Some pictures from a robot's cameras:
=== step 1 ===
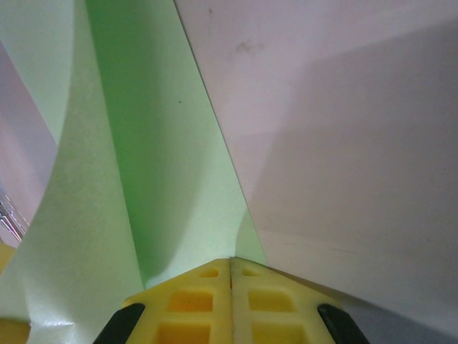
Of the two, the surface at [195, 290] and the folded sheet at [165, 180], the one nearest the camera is the surface at [195, 290].
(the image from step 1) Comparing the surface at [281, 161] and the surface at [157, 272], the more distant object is the surface at [157, 272].
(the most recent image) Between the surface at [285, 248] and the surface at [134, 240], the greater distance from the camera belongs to the surface at [134, 240].
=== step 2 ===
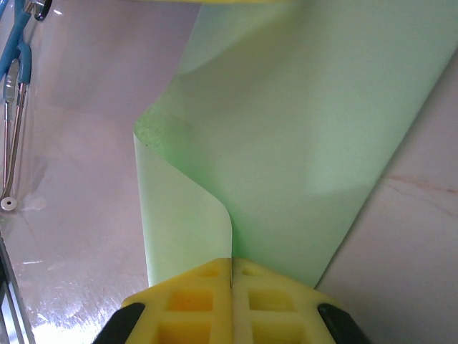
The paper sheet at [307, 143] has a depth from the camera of 8.6 cm.
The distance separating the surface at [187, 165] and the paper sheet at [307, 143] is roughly 5.3 cm.
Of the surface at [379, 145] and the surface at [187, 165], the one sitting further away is the surface at [187, 165].
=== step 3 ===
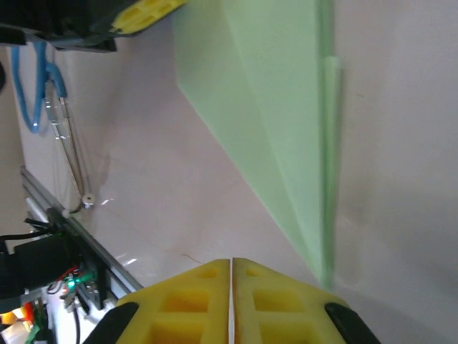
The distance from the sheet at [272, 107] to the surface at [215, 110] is 3.7 cm.
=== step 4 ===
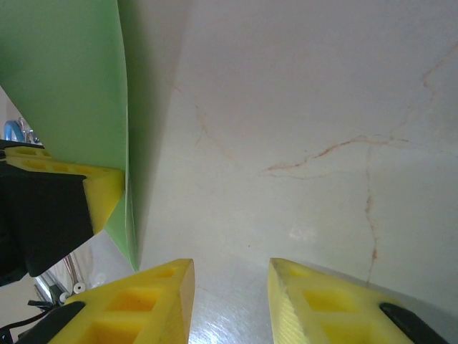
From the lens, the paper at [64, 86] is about 15.2 cm away.
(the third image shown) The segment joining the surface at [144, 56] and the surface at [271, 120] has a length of 11.4 cm.
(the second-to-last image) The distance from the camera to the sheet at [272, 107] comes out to 12.6 cm.
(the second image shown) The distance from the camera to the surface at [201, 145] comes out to 11.3 cm.
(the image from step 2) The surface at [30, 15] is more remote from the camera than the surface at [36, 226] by 4.8 cm.
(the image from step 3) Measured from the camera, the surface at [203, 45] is 14.9 cm away.
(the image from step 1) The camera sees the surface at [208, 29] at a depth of 5.8 cm.
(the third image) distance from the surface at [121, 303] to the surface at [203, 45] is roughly 13.0 cm
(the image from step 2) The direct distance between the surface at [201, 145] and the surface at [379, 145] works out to 6.4 cm.
